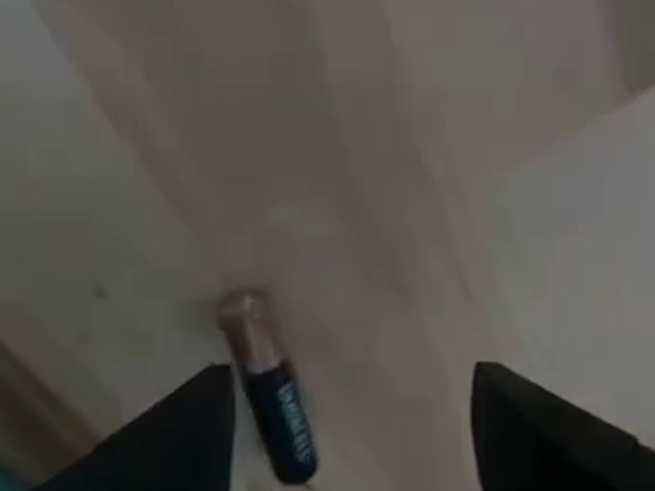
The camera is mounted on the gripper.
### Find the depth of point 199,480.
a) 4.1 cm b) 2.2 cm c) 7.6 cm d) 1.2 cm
c

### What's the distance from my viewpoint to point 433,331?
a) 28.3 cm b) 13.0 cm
b

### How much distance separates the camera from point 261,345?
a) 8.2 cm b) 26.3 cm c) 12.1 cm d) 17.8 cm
c

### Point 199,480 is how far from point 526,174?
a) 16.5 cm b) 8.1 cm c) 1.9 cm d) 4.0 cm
b

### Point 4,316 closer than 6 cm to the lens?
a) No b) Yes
a

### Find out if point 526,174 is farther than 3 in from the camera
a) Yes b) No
a

